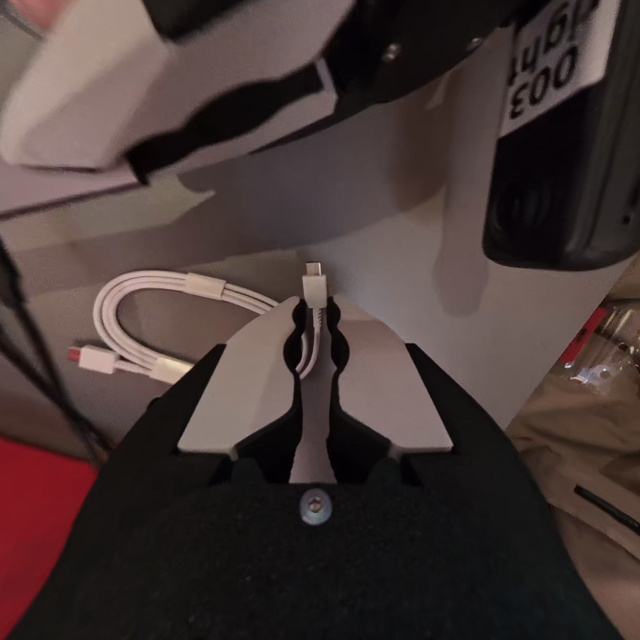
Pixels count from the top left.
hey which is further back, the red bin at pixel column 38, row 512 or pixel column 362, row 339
The red bin at pixel column 38, row 512
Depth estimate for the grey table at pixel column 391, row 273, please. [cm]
Approx. 16.2 cm
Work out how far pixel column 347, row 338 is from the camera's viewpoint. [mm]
Approx. 97 mm
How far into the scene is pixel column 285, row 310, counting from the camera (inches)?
Approx. 4.5 in
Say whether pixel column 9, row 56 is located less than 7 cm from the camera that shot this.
No
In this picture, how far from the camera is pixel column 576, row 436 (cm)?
Approx. 23.4 cm
